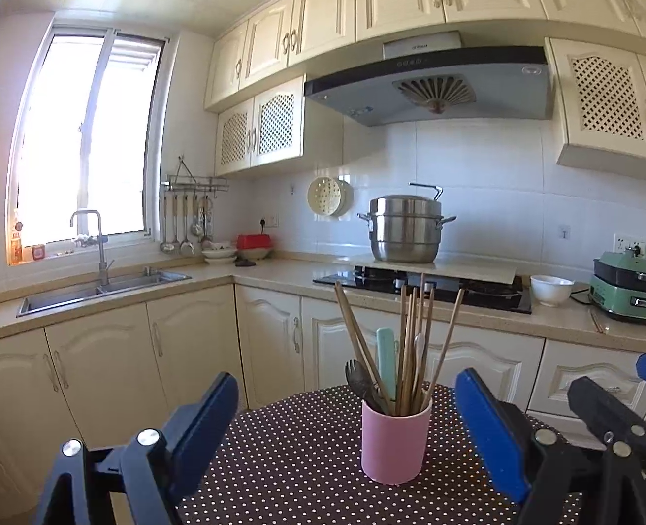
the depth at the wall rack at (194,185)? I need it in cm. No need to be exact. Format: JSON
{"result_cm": 170}
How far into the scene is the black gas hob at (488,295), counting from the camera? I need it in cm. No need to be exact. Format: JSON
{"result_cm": 88}
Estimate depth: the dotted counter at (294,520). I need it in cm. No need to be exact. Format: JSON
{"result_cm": 24}
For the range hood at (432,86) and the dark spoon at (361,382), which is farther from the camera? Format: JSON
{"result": "range hood"}
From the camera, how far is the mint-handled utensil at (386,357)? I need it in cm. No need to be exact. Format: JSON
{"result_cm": 36}
